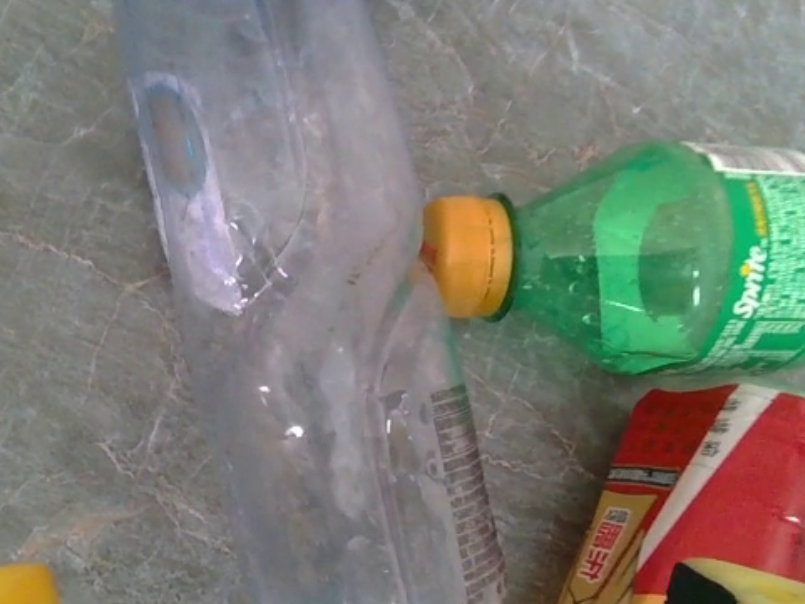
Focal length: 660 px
Which sideways error, right or left from the camera's view, does the green bottle at (673, 258) have when the gripper is the reference? Answer: right
Of right or left, which half of the picture contains the green bottle at (673, 258)? Answer: right
